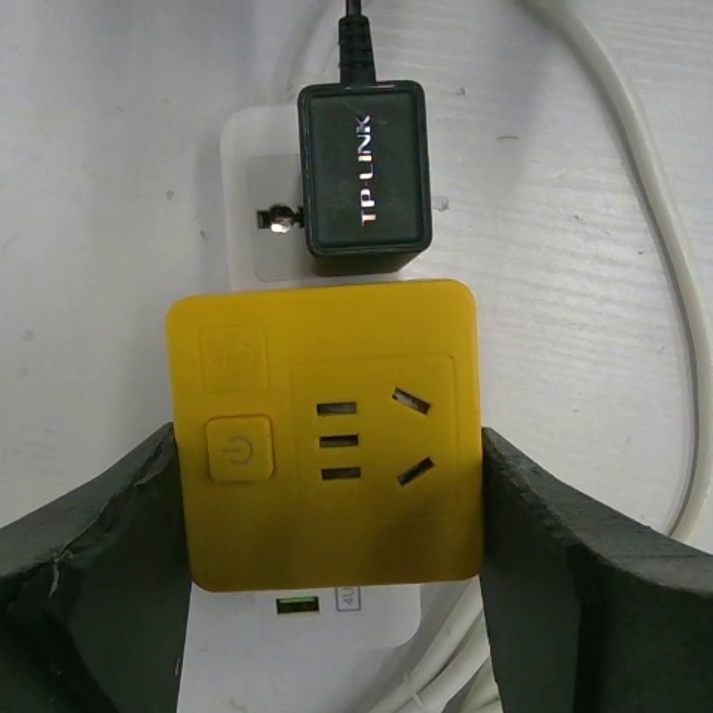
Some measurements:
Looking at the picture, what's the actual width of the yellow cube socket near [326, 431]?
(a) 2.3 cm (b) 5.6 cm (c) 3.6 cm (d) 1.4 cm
b
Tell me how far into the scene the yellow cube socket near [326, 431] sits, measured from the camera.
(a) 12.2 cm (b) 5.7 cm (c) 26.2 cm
a
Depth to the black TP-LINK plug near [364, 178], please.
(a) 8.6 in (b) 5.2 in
b
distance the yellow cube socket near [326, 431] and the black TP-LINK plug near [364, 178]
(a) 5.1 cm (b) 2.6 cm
a
